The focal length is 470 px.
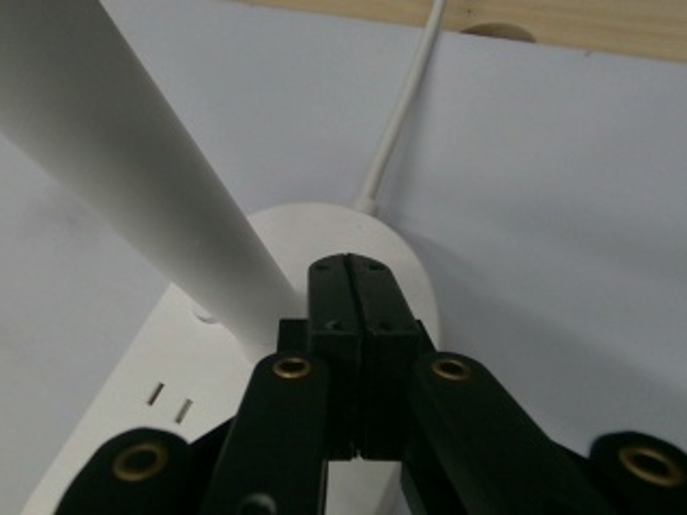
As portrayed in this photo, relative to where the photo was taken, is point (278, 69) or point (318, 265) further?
point (278, 69)

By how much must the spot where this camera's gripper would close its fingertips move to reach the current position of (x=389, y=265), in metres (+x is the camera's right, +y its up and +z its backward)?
(0.017, 0.004, -0.041)

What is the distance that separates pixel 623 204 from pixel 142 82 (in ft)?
0.565

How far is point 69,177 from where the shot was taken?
0.216ft

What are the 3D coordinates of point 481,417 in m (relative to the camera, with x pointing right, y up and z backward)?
(0.018, -0.021, -0.062)

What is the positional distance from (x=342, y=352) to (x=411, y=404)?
0.52 inches

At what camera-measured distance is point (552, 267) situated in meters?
0.173

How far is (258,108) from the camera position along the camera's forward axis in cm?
24.5

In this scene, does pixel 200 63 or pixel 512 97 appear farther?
pixel 200 63

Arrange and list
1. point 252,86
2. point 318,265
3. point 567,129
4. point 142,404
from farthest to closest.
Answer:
1. point 252,86
2. point 567,129
3. point 142,404
4. point 318,265

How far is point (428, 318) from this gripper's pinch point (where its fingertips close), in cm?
4.1

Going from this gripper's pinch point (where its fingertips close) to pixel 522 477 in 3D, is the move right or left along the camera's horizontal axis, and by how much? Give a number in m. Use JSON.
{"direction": "right", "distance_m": 0.022}

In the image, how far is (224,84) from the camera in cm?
26.1

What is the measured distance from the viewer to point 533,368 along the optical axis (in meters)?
0.158

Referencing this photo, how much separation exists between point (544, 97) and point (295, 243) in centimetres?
12.9

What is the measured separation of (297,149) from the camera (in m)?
0.225

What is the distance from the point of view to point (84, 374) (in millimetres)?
190

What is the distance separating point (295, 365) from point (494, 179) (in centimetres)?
14.8

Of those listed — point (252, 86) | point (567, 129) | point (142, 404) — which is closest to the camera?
point (142, 404)

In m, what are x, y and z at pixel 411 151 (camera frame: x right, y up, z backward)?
(0.029, 0.047, -0.211)

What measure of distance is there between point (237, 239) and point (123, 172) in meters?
0.027

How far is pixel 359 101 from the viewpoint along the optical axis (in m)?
0.232

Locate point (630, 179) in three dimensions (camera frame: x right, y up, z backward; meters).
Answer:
(0.105, 0.029, -0.182)

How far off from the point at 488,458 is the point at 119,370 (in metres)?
0.138

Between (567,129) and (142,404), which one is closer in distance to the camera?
(142,404)

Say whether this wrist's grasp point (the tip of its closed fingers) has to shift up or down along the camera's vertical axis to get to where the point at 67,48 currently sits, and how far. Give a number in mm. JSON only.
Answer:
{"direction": "up", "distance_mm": 32}

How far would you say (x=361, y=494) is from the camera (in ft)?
0.400
